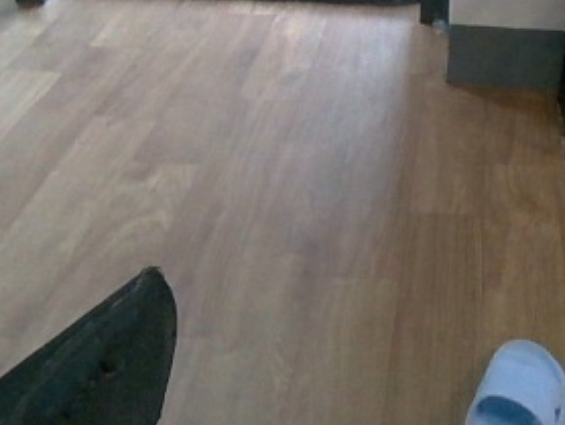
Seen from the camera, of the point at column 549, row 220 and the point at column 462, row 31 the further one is the point at column 462, row 31.
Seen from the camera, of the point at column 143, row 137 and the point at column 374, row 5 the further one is the point at column 374, row 5.
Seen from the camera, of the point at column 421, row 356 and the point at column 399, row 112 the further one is the point at column 399, row 112.
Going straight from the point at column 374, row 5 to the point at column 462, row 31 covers 34 centimetres.
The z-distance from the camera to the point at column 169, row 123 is 121 centimetres.
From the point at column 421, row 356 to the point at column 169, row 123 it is 57 centimetres.
